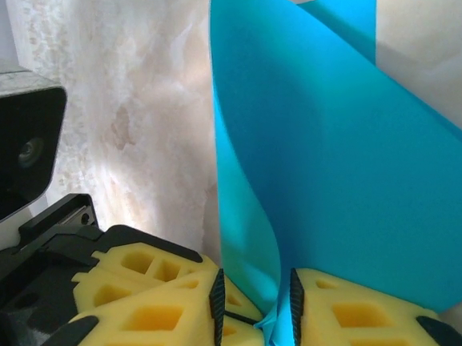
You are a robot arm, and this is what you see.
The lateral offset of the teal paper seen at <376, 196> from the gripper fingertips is 3 centimeters right.
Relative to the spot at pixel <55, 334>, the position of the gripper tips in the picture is higher.
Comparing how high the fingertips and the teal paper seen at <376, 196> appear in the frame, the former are lower.
